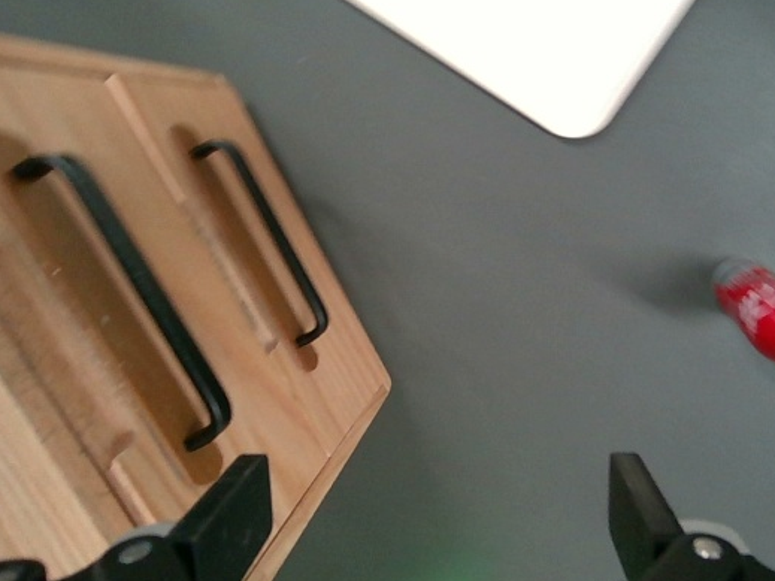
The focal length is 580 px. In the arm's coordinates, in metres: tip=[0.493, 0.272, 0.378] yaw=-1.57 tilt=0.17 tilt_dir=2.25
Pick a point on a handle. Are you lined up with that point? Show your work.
Handle: at (30, 169)
Spot straight below the gripper: (518, 223)
Offset right in the picture ≈ -0.224 m
Offset up in the picture ≈ 0.073 m
Picture right, in the arm's axes = (cos(yaw), sin(yaw)) = (cos(-1.57), sin(-1.57)) = (0.001, -1.000)
Picture up, in the arm's axes = (-sin(yaw), cos(yaw)) = (1.000, 0.001)
Move = offset right · picture right + offset up · picture up = -0.224 · (0.001, -1.000) + 0.073 · (1.000, 0.001) = (0.073, 0.224) m
Target = tip + move = (0.493, 0.272) + (0.073, 0.224) = (0.566, 0.496) m
Distance to move = √(0.073² + 0.224²) = 0.236 m
Lined up (within 0.02 m)? 0.236 ≥ 0.02, so no
